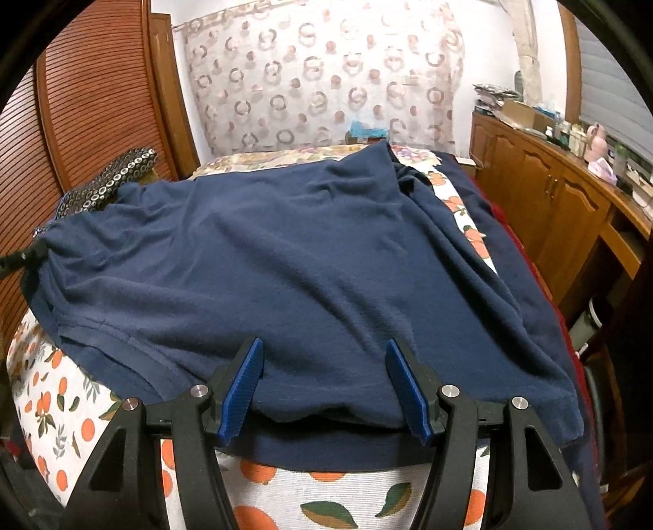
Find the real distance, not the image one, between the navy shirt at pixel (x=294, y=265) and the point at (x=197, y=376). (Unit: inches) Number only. 3.4
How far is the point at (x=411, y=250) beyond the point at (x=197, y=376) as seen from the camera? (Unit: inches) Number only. 2.0
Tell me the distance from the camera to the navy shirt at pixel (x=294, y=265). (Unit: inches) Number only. 6.1
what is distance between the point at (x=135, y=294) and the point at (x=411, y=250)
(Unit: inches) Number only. 7.9
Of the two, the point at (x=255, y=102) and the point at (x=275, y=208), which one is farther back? point at (x=255, y=102)
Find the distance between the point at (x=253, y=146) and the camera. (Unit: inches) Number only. 75.7
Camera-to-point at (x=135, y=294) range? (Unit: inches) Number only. 5.9
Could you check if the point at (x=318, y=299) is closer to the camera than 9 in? yes
